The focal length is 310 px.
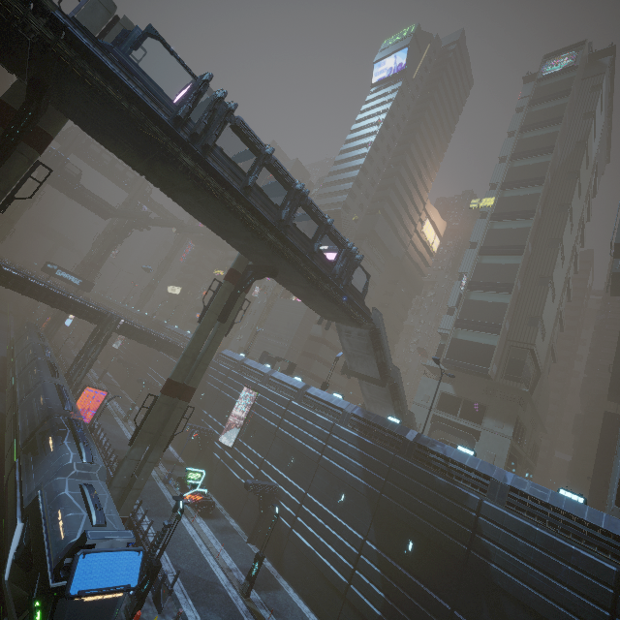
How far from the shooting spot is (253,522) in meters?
27.8

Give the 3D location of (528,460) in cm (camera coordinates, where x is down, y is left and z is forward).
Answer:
(2190, -3175, 4506)

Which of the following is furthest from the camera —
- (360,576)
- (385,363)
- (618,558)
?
(385,363)

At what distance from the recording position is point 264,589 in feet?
70.9

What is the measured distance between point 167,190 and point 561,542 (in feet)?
93.8

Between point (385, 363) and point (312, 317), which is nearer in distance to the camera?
point (385, 363)

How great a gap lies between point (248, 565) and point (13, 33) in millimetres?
32266

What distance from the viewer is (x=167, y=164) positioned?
1512cm

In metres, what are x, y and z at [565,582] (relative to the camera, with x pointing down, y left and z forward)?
(13.51, -12.65, 15.36)

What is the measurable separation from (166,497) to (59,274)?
4669 cm

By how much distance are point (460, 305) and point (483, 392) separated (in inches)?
466

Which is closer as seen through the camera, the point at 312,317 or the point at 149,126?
the point at 149,126

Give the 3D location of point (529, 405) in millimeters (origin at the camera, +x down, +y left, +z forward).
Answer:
(12399, -28512, 40281)

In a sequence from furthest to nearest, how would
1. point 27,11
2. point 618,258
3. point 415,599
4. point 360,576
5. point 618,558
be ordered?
point 618,258, point 360,576, point 415,599, point 618,558, point 27,11

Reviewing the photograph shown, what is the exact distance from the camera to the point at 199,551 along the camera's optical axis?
22.3 metres

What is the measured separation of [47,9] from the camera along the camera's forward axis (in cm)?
1057

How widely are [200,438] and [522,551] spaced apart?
30.3 metres

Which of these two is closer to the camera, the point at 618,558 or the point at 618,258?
the point at 618,558

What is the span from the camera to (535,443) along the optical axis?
47344 mm

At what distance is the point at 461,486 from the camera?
20.0 meters

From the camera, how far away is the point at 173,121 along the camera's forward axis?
1403cm

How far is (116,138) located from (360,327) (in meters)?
21.9

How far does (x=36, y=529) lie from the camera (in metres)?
13.8
